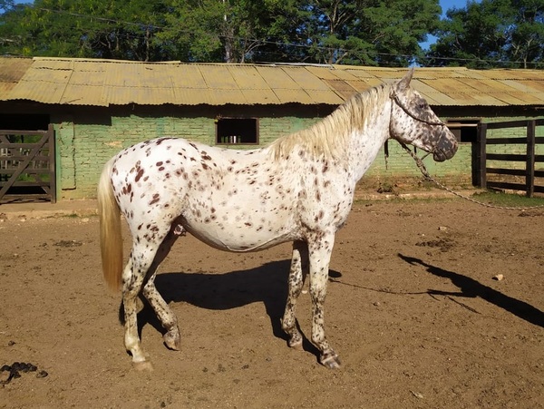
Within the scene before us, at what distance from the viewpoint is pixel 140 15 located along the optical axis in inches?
1180

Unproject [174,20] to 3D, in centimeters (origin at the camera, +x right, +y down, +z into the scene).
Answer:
(-599, -1131, 2798)

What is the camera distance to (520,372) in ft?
10.5

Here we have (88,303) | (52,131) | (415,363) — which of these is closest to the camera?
(415,363)

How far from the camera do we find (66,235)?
8.21m

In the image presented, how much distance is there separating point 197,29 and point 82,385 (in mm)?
27570

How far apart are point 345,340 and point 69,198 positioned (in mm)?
10069

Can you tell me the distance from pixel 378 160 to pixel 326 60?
62.1 feet

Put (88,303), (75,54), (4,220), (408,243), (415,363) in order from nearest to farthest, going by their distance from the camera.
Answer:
(415,363)
(88,303)
(408,243)
(4,220)
(75,54)

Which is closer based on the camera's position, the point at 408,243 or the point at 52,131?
the point at 408,243

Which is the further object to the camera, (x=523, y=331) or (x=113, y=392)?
(x=523, y=331)

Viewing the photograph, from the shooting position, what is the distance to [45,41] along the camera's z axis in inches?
1155

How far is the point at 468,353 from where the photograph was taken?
3.53 metres

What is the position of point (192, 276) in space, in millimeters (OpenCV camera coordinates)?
(-992, 896, 5699)

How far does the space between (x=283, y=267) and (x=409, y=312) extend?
2080 millimetres

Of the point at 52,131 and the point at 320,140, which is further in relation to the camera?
the point at 52,131

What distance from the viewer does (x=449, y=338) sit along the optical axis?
3795 millimetres

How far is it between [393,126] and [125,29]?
98.8ft

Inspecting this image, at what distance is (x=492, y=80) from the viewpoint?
1694 centimetres

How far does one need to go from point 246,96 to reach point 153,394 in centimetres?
1084

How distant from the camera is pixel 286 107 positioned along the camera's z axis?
1309 cm

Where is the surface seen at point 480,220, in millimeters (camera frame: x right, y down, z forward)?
(4100, 320, 8938)

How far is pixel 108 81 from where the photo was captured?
1338 cm
